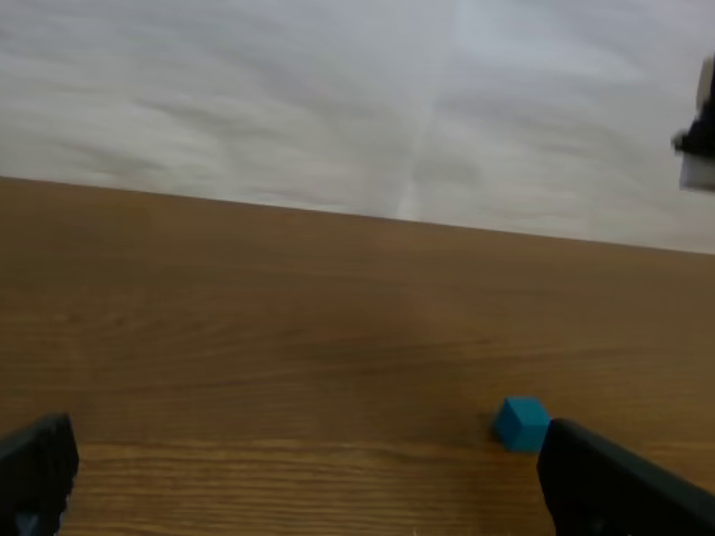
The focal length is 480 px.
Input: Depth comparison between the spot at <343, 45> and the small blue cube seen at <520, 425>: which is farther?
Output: The spot at <343, 45>
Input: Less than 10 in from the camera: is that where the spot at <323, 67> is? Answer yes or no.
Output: No
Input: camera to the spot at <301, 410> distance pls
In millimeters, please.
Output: Approx. 339 mm
